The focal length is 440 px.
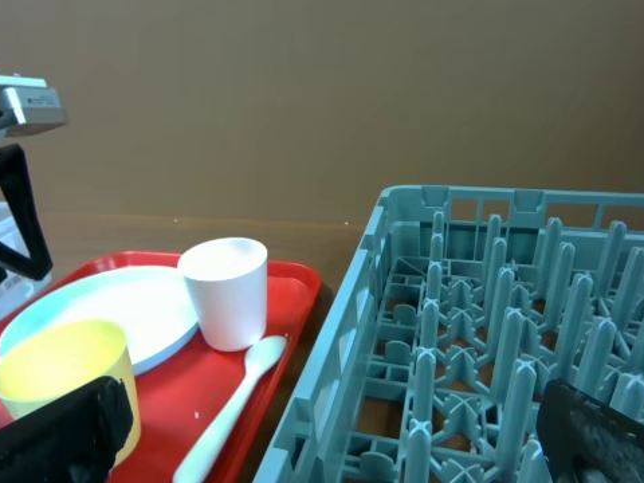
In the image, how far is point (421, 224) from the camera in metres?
0.482

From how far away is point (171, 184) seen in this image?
0.686 m

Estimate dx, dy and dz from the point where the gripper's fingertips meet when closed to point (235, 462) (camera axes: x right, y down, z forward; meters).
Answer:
(-0.055, 0.103, 0.177)

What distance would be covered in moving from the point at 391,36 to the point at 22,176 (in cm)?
42.9

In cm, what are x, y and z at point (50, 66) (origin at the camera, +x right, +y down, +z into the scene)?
(-40.3, -26.0, 64.7)

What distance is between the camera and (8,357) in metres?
0.270

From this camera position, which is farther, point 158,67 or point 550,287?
point 158,67

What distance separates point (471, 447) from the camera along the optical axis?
27.8 centimetres

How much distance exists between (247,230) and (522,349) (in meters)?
0.407

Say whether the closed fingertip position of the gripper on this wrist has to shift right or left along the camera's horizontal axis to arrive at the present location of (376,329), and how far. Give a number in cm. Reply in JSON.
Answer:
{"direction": "right", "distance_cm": 4.6}

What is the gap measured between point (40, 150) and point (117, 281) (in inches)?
14.73

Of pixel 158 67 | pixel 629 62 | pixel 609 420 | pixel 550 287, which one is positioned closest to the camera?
pixel 609 420

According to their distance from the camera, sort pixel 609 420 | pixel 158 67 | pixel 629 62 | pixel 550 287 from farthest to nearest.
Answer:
pixel 158 67 > pixel 629 62 > pixel 550 287 > pixel 609 420

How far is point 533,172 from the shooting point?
1.815ft

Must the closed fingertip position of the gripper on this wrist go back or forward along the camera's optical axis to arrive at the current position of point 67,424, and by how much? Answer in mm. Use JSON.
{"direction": "back", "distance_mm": 20}

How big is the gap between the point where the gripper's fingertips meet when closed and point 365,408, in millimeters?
250

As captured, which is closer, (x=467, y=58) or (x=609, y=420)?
(x=609, y=420)

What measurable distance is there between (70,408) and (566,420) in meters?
0.092

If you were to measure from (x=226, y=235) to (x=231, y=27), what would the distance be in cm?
27.7

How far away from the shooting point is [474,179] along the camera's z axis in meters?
0.574

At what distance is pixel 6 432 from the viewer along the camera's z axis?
6.7 centimetres

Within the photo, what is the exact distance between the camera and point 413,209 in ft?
1.570

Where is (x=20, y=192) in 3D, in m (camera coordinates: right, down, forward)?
(-0.174, -0.028, 0.252)

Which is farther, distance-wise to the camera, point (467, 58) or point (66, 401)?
point (467, 58)

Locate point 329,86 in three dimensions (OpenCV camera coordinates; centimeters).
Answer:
(1.0, -20.2, 56.6)

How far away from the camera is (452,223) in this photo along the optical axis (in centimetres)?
47.1

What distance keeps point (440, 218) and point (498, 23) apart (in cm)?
24.0
